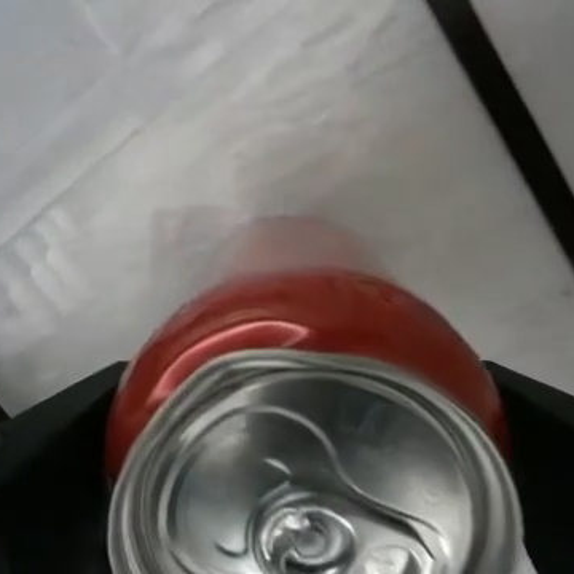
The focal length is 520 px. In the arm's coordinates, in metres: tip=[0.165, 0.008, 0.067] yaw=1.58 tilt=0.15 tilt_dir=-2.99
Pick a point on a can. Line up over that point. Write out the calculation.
Can: at (314, 467)
Where the gripper would land: (297, 381)
Gap right in the picture ~ 0.000 m
Gap up in the picture ~ -0.001 m
Picture right, in the arm's axes = (cos(yaw), sin(yaw)) = (cos(1.58), sin(1.58)) = (-0.009, 1.000)
Picture up, in the arm's axes = (-sin(yaw), cos(yaw)) = (-1.000, -0.009)
Move = gap right * picture right + gap up * picture up = 0.000 * (-0.009, 1.000) + (-0.001) * (-1.000, -0.009) = (0.001, 0.000) m
Target = tip + move = (0.165, 0.008) + (0.001, 0.000) = (0.166, 0.008) m
Distance to move = sqrt(0.001**2 + 0.000**2) = 0.001 m
Lined up before the move (within 0.02 m)? 0.001 < 0.02, so yes
